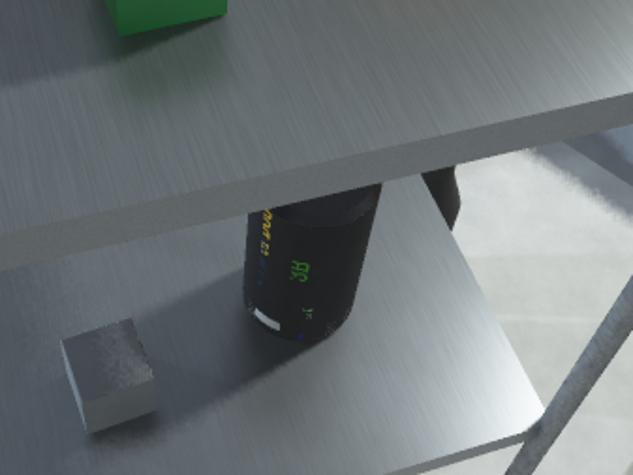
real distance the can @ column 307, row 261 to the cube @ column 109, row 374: 12 centimetres
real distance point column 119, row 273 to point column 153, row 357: 6 centimetres
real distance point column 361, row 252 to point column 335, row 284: 2 centimetres
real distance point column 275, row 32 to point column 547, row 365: 69 centimetres
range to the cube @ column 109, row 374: 52 centimetres
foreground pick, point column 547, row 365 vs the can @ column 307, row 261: The can @ column 307, row 261
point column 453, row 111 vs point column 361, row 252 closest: Point column 453, row 111
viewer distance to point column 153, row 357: 57 centimetres
